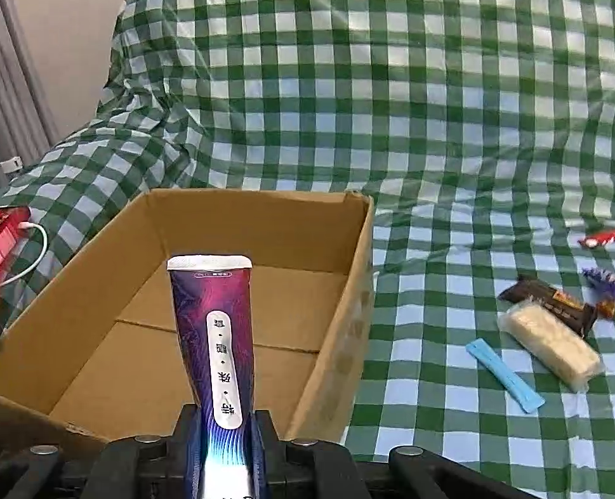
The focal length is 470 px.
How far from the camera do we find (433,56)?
26.81 inches

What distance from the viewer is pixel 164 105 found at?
2.544ft

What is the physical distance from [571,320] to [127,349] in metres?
0.481

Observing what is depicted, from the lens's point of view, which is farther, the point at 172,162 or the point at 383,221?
the point at 172,162

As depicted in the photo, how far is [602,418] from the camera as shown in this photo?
1.183ft

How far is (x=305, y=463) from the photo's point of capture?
9.3cm

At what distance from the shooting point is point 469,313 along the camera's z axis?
50.6cm

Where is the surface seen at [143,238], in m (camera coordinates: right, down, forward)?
(-0.197, -0.015, 0.552)

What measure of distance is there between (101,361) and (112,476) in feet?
1.395

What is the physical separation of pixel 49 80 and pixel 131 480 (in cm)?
123.4

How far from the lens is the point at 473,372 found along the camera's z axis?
43.5cm

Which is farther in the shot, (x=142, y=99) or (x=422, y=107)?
(x=142, y=99)

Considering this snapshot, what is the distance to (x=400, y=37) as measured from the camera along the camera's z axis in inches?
26.92

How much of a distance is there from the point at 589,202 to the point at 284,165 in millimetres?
501

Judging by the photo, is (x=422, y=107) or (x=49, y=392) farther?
(x=422, y=107)

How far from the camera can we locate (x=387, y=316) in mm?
520

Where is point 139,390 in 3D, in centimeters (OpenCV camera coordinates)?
(-15.6, 13.3, 41.4)
